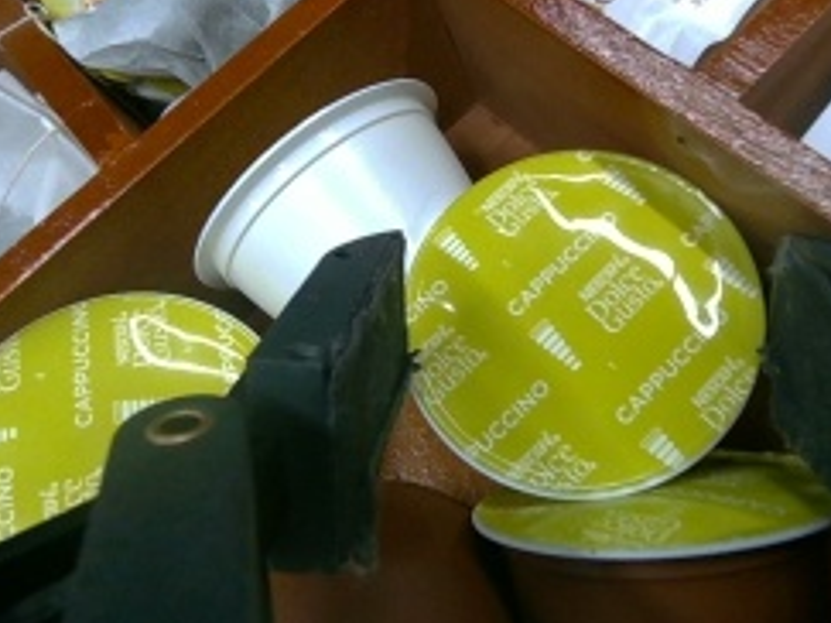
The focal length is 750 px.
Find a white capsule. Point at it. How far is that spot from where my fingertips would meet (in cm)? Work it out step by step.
Where the fingertips would meet: at (584, 279), depth ≈ 11.2 cm
White capsule: at (330, 193), depth ≈ 11.3 cm
Ahead = object depth - fingertip depth = 11.3 - 11.2 = 0.1 cm
Right of the fingertips ≈ -3.9 cm
Down from the fingertips ≈ -1.3 cm
Distance = sqrt(ahead^2 + right^2 + down^2) = sqrt(0.1^2 + (-3.9)^2 + (-1.3)^2) = 4.1 cm
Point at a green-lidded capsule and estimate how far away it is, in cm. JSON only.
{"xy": [589, 289], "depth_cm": 11.0}
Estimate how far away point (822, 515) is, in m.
0.075
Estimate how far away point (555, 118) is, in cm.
13.7
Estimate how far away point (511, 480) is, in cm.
10.1
